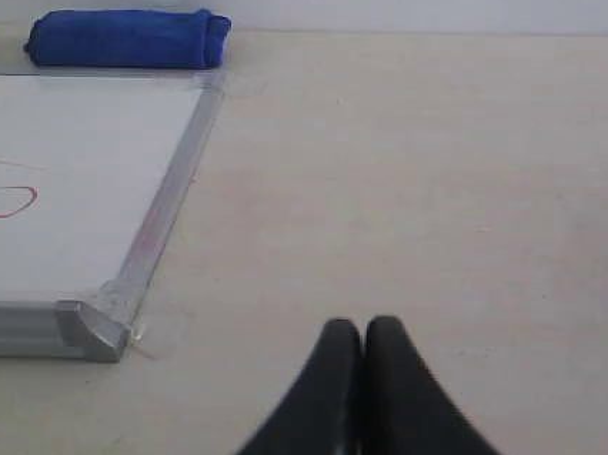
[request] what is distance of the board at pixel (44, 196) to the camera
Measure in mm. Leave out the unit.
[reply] 441
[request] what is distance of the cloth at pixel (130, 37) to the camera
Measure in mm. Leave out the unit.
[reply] 578
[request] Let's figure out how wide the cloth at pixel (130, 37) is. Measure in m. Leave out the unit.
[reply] 0.050
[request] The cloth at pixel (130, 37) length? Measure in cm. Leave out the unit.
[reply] 16.0
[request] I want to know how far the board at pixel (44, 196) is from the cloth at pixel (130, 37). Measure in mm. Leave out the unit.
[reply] 186
